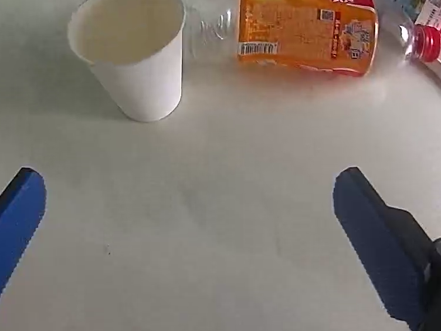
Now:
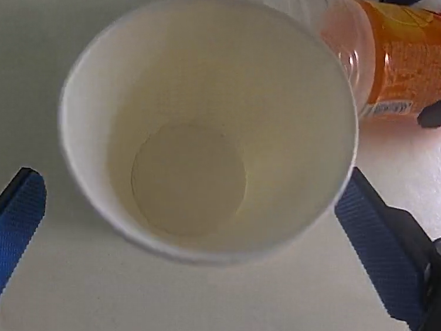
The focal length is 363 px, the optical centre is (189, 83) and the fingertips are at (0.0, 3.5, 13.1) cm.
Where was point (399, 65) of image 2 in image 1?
[259, 19]
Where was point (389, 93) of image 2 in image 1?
[255, 36]
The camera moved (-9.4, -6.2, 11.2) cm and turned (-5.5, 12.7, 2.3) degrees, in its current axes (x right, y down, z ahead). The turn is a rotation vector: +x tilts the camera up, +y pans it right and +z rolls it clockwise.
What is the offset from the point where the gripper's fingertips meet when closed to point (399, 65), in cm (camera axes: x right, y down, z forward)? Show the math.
Match in image 1: (259, 19)
Lens distortion: too large to triangulate
Depth ≈ 13.1 cm
Right of the camera ≈ 8.6 cm
Down from the camera ≈ -0.8 cm
Offset = (right, down, depth) - fingertips = (8.6, -0.8, 13.1) - (0.0, 3.5, 13.1) = (8.6, -4.3, 0.0) cm
Between the fingers? no
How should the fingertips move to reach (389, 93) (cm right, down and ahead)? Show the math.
Match in image 1: (255, 36)
Lens distortion: too large to triangulate
Depth ≈ 13.5 cm
Right of the camera ≈ 8.4 cm
Down from the camera ≈ 0.4 cm
Offset = (right, down, depth) - fingertips = (8.4, 0.4, 13.5) - (0.0, 3.5, 13.1) = (8.4, -3.1, 0.4) cm
Between the fingers? no
